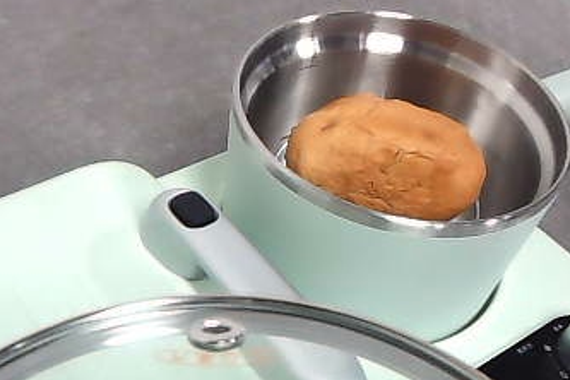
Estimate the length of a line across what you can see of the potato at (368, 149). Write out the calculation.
True size ≈ 9.1 cm
Edge pixels: (292, 129), (485, 181)
Size in pixels = sqrt((485 - 292)^2 + (181 - 129)^2) = 200 px
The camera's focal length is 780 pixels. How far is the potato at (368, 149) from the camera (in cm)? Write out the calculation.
Distance = focal length * true size / size in pixels = 780 * 9.1 / 200 = 35.5 cm
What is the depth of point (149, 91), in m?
0.579
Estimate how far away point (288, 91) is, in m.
0.398
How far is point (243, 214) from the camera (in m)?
0.365
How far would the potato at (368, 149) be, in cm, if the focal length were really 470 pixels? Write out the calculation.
Distance = focal length * true size / size in pixels = 470 * 9.1 / 200 = 21.4 cm
